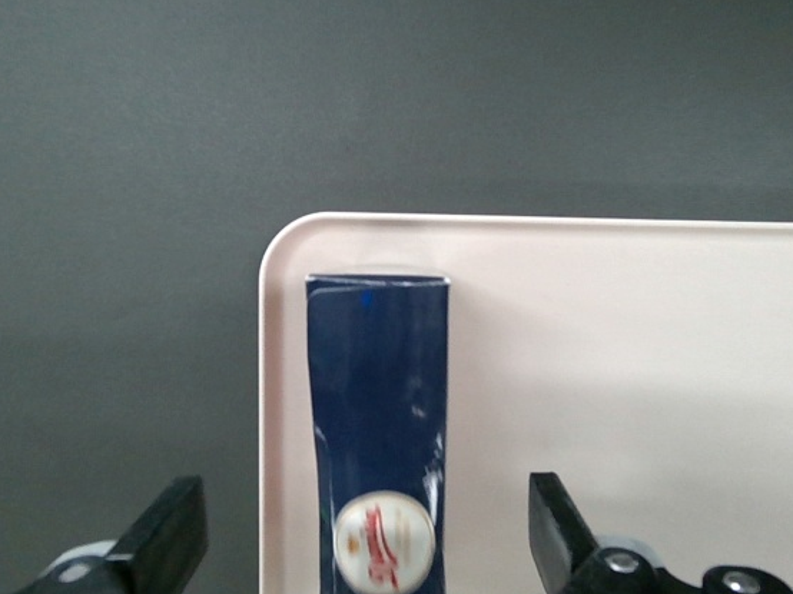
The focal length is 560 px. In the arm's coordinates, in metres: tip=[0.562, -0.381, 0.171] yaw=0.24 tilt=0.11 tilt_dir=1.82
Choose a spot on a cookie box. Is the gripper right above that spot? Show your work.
Cookie box: at (378, 390)
Going straight down, the gripper lands at: (371, 424)
Error right in the picture ~ 0.002 m
Error up in the picture ~ 0.013 m
Picture right, in the arm's axes = (cos(yaw), sin(yaw)) = (cos(0.24), sin(0.24)) = (0.971, 0.238)
Picture up, in the arm's axes = (-sin(yaw), cos(yaw)) = (-0.238, 0.971)
Move = error right * picture right + error up * picture up = 0.002 * (0.971, 0.238) + 0.013 * (-0.238, 0.971) = (-0.001, 0.013) m
Goal = tip + move = (0.562, -0.381) + (-0.001, 0.013) = (0.561, -0.368) m
Distance to move = sqrt((-0.001)**2 + 0.013**2) = 0.013 m
Lined up (within 0.02 m)? 0.013 < 0.02, so yes
